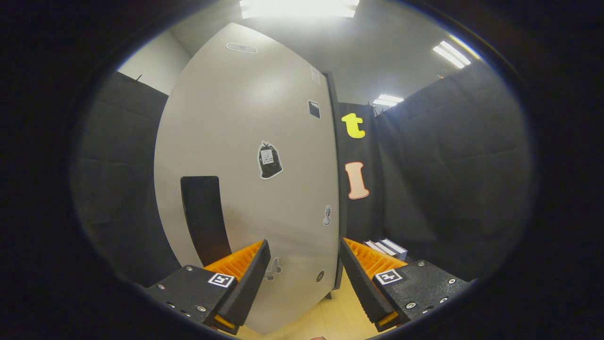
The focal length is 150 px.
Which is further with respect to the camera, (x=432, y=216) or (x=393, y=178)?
(x=393, y=178)

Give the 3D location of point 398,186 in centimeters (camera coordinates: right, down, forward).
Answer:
(69.4, 9.2, 102.2)

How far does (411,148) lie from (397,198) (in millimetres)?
430

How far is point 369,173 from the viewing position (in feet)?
3.805

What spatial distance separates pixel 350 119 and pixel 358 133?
0.175 m

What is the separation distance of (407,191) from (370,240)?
20.30 inches

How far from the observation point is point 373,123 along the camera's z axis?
4.260 ft

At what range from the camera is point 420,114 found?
76.2cm

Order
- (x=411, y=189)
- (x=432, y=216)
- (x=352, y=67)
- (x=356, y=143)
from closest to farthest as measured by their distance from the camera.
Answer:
(x=432, y=216)
(x=411, y=189)
(x=356, y=143)
(x=352, y=67)

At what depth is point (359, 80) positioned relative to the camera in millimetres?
2061

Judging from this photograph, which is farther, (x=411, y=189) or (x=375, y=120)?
(x=375, y=120)

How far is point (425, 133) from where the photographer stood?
0.758 meters

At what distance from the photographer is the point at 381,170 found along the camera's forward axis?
45.97 inches

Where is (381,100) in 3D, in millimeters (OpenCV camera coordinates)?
(1606, -1854, 2639)

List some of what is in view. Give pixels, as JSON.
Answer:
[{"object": "pale grey cabinet door", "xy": [245, 156]}, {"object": "dark upright handle strip", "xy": [204, 218]}]

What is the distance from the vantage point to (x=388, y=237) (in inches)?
39.47

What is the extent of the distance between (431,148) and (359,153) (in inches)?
23.32

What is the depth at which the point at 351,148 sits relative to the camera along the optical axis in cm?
119.5
